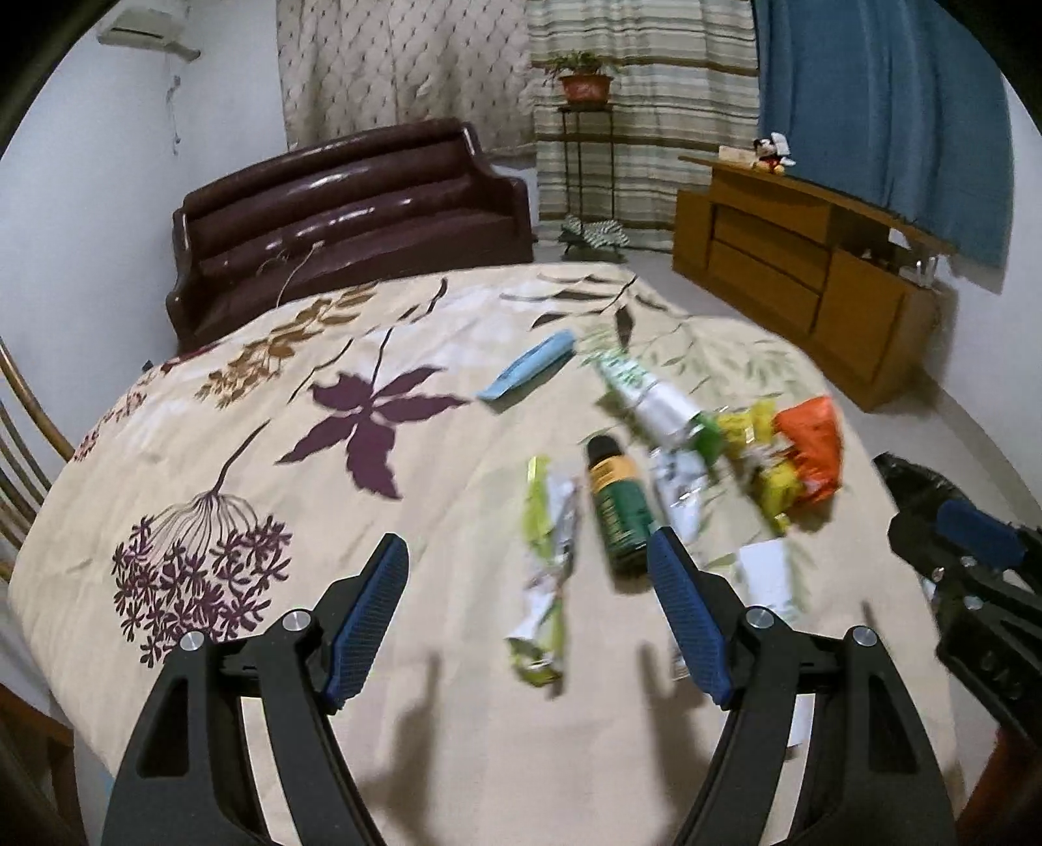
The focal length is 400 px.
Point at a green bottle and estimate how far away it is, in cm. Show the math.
Location: (617, 515)
Edge pixels: (594, 511), (646, 499)
Size in the image = √((646 − 594)² + (511 − 499)²) = 53 px
Real size ≈ 2.3 cm
Depth = focal length × real size / size in the image = 400 × 2.3 / 53 = 17.4 cm
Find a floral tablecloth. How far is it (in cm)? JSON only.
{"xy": [404, 768], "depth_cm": 10.0}
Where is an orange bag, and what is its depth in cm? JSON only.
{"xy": [811, 450], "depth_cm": 15.9}
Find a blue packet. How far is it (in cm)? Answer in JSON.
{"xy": [528, 373], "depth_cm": 25.4}
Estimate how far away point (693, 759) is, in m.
0.096
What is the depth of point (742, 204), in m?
1.296
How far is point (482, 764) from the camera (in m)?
0.103
